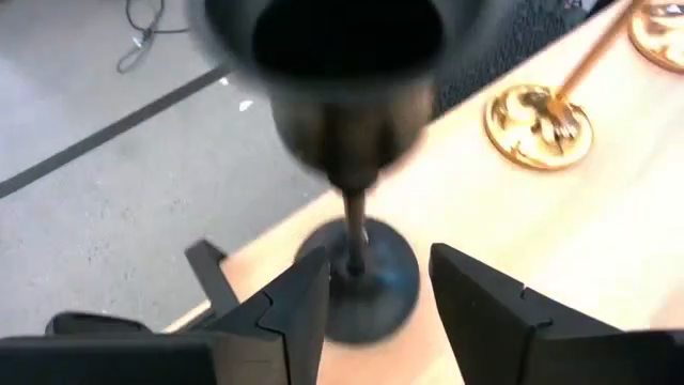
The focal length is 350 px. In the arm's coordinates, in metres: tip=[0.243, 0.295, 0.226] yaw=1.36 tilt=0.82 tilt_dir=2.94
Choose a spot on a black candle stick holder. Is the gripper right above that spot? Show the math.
Black candle stick holder: at (358, 273)
Spot straight below the gripper: (367, 296)
Offset right in the image ≈ -0.004 m
Offset up in the image ≈ 0.009 m
Image right, in the arm's axes = (cos(yaw), sin(yaw)) = (cos(1.36), sin(1.36)) = (0.209, 0.978)
Image up, in the arm's axes = (-sin(yaw), cos(yaw)) = (-0.978, 0.209)
Move = offset right × image right + offset up × image up = -0.004 × (0.209, 0.978) + 0.009 × (-0.978, 0.209) = (-0.010, -0.002) m
Goal = tip + move = (0.243, 0.295) + (-0.010, -0.002) = (0.233, 0.293) m
Distance to move = √((-0.010)² + (-0.002)²) = 0.010 m
Lined up (within 0.02 m)? 0.010 < 0.02, so yes
